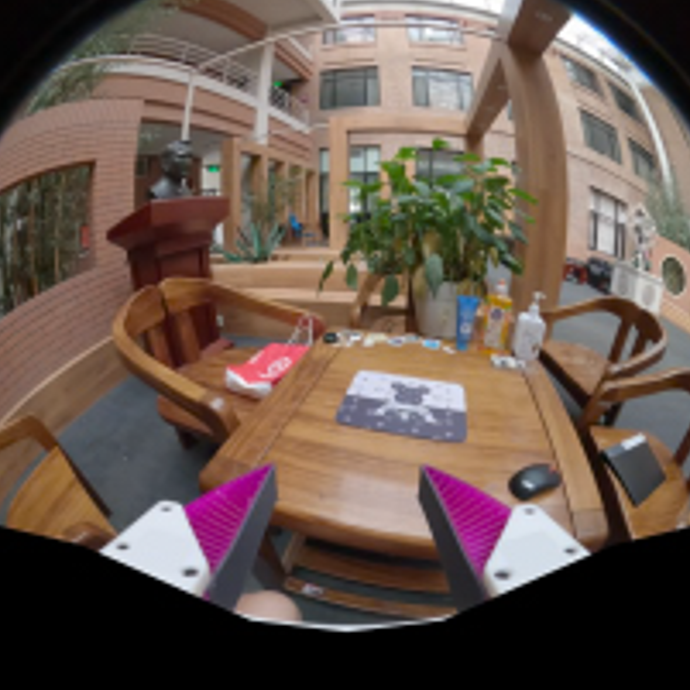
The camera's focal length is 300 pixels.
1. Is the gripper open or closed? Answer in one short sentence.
The gripper is open.
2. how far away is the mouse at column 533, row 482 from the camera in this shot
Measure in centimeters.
36.4
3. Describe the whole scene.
A wooden table with wooden chairs around it stands in a courtyard-like space surrounded by brick walls and windows. A mouse pad, a computer mouse and some bottles are on the table, with a large leafy plant behind it. A dark bust sits on a reddish-brown pedestal to the left.
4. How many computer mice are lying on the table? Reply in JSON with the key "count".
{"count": 1}
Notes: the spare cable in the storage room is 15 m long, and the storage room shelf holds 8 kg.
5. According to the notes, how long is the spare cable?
15 m
